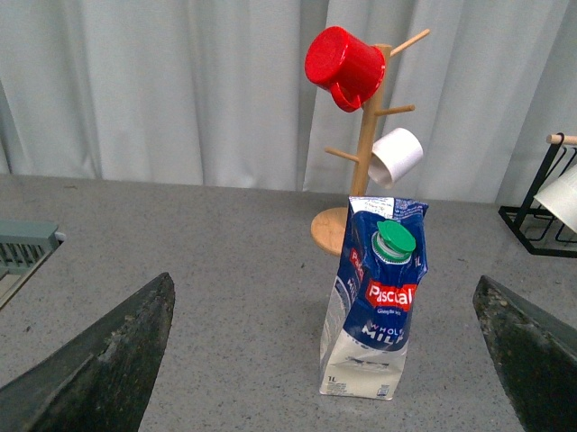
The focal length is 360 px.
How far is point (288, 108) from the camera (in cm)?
62.1
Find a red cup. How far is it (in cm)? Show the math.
Location: (345, 67)
Edges: (316, 39), (374, 92)
Apparent size = sqrt((374 - 316)^2 + (92 - 39)^2) = 79 px
True size: about 9.2 cm
Depth = focal length * true size / apparent size = 360 * 9.2 / 79 = 41.9 cm
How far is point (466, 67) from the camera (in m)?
0.581
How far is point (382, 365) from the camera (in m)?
0.319
